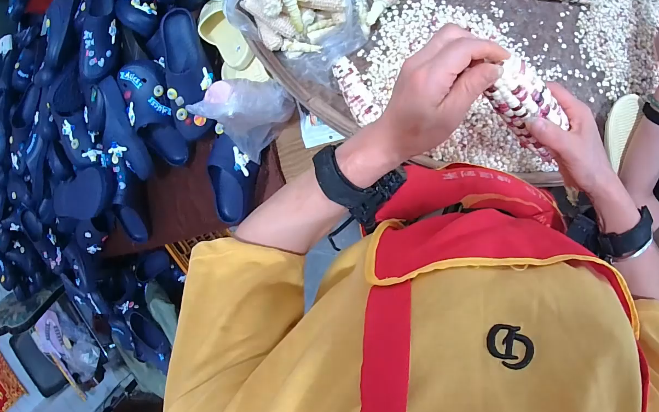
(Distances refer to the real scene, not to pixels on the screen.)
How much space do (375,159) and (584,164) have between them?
181 millimetres

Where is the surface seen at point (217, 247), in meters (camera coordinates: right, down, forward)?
(-0.105, 0.038, 0.300)

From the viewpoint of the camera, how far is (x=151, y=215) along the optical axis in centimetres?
84.0

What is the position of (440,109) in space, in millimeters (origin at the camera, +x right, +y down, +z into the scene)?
(77, -68, 219)

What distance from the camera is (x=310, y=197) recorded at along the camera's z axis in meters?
0.29

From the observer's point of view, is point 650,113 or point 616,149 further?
point 616,149

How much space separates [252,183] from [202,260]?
1.399 feet

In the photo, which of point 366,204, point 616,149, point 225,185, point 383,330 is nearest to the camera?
point 383,330

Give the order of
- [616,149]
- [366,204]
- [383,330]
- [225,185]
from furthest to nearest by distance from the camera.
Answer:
[225,185] > [616,149] > [366,204] > [383,330]

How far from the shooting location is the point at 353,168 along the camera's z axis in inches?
10.73

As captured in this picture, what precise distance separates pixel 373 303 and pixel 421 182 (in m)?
0.26

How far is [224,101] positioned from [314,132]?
26.6 cm

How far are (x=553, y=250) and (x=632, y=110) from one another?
0.46 meters

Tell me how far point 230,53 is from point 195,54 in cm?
7.7

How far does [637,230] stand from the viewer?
0.21 metres

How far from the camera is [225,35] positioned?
2.084ft

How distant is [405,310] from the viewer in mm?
167

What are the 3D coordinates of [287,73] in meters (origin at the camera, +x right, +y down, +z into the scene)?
(-0.085, -0.243, 0.589)

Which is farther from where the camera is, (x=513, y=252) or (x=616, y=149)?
(x=616, y=149)

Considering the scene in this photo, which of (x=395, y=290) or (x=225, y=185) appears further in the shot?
(x=225, y=185)

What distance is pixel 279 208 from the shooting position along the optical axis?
305 millimetres

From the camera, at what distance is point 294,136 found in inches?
27.27

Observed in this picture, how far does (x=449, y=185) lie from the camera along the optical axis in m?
0.38
